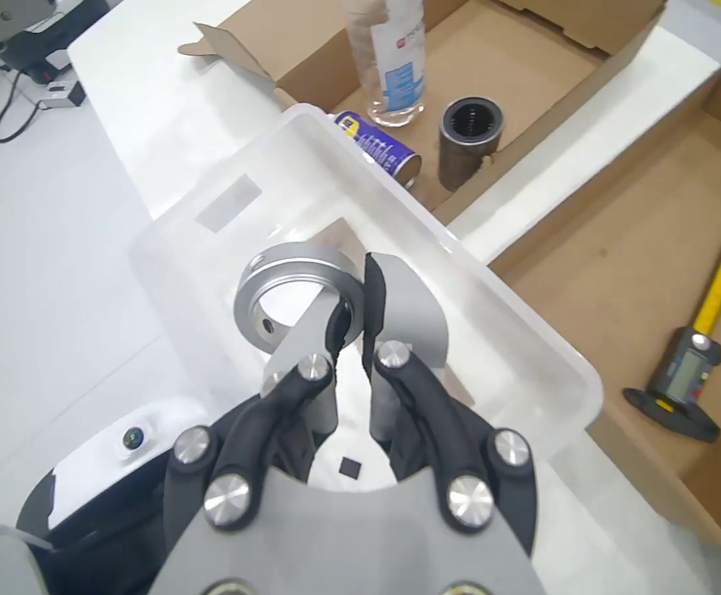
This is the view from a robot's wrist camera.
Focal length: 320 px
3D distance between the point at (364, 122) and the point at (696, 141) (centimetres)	31.7
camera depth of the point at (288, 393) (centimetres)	8.1
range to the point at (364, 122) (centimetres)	29.9
